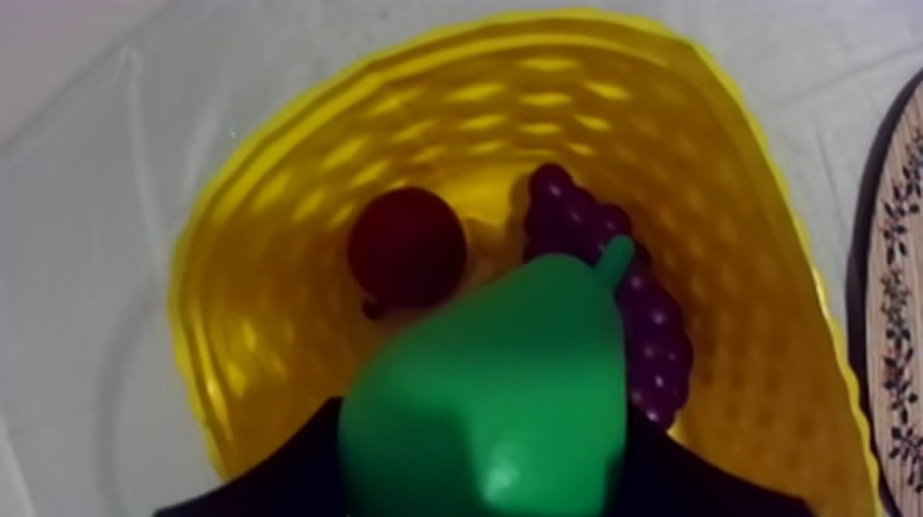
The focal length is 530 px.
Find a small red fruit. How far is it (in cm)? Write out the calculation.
Location: (405, 248)
Endpoints: (393, 190), (419, 306)
Size in the image = √((419 − 393)² + (306 − 190)²) = 119 px
Real size ≈ 4.9 cm
Distance from the camera = focal length × real size / size in the image = 530 × 4.9 / 119 = 21.8 cm
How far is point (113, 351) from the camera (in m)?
0.293
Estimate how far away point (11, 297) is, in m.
0.316
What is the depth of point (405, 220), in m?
0.215
